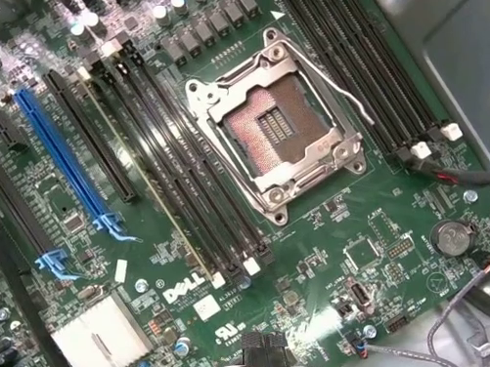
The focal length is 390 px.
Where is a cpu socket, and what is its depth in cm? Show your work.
Position in the image: (272, 117)
Endpoints: (239, 65), (317, 184)
Apparent size = √((317 - 239)² + (184 - 65)²) = 142 px
Real size ≈ 8.4 cm
Depth = focal length × real size / apparent size = 390 × 8.4 / 142 = 23.1 cm
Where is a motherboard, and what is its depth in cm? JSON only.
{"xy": [169, 175], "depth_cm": 22.9}
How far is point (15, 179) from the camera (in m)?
0.236
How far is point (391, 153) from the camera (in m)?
0.220
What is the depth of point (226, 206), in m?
0.231
